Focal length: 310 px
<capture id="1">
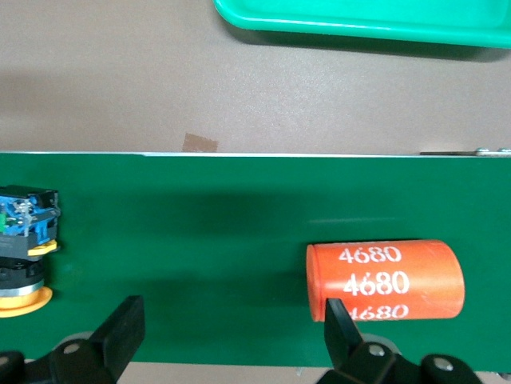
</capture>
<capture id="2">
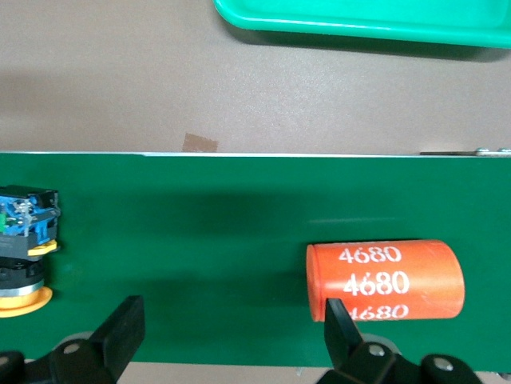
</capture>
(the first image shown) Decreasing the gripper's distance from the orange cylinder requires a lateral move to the right.
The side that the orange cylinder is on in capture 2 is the right.
